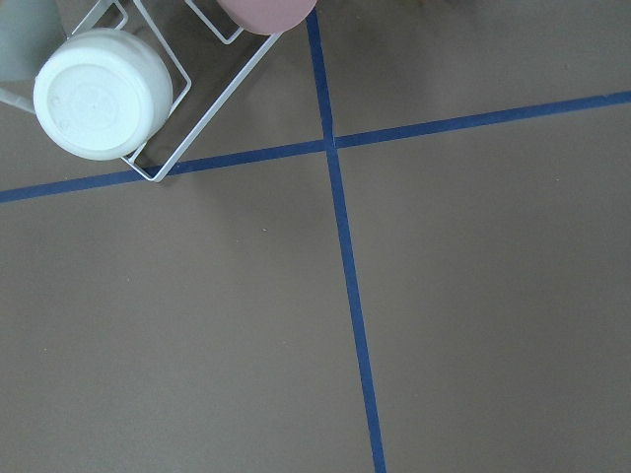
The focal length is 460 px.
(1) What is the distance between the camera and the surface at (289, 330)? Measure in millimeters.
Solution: 396 mm
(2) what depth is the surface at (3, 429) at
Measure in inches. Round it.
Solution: 16 in
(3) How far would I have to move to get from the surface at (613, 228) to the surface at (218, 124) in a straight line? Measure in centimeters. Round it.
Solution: 35 cm
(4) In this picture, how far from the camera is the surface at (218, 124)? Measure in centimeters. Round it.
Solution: 39 cm
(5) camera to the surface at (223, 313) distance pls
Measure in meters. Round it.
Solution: 0.40 m
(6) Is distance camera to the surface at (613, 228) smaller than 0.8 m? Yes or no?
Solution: yes
